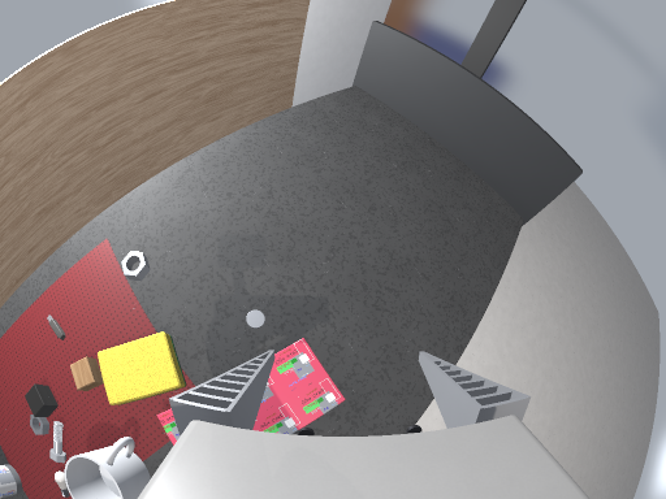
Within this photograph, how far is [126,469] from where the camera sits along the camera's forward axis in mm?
180

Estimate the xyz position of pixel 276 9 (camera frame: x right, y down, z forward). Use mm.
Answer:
(-161, -683, 559)

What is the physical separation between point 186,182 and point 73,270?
0.26 meters

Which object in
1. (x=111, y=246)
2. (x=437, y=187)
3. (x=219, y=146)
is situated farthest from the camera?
(x=437, y=187)

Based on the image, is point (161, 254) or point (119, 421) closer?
point (119, 421)

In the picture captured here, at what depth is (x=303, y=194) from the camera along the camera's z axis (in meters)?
0.47

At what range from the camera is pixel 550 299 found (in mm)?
1600

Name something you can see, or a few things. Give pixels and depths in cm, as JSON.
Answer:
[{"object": "mug", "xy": [121, 467], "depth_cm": 17.6}, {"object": "sponge", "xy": [141, 369], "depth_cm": 26.0}, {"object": "nut", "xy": [132, 261], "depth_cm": 33.9}, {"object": "plug", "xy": [56, 328], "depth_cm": 25.2}, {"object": "block", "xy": [86, 374], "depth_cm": 23.1}, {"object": "coin", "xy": [255, 319], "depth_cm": 35.4}]

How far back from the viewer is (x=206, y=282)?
0.36 metres

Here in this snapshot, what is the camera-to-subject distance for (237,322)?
0.35 metres

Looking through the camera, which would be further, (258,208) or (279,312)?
(258,208)

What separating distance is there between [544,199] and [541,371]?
4.849 ft

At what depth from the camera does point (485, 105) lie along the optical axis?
0.50 metres

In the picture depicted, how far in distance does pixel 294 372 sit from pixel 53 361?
1.269 ft

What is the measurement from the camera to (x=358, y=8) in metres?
1.16

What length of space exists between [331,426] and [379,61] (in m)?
0.80

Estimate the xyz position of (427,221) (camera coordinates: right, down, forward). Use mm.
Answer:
(181, -54, 505)

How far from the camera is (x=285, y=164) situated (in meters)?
0.50
